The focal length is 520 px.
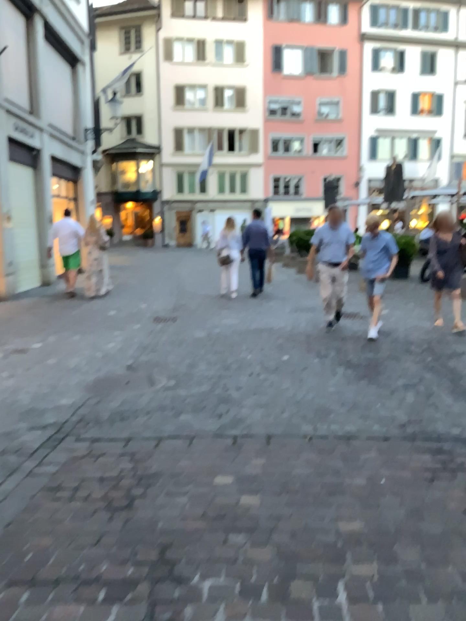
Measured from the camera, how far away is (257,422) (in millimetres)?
3467

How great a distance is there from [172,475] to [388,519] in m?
1.10

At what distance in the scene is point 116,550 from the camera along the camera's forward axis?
212cm

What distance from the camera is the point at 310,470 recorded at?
2.74m

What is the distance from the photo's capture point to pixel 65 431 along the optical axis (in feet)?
11.3

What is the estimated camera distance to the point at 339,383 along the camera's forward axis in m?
4.24

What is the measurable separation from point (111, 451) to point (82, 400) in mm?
1078

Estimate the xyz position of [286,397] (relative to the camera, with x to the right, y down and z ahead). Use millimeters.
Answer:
(411, 711, 3930)

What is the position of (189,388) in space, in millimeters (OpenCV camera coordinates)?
(-350, 693, 4266)

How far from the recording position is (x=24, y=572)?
203 cm

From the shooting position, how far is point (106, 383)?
4.49 metres

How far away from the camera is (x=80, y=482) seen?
2.73m

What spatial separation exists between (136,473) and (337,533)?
1149mm

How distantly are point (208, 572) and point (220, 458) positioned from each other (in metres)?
0.98

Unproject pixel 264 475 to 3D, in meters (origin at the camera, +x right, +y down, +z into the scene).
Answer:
(0.17, 0.89, 2.70)

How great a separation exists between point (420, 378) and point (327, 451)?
5.55 ft

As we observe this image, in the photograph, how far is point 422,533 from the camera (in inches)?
85.3

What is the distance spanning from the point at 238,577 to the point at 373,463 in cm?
118
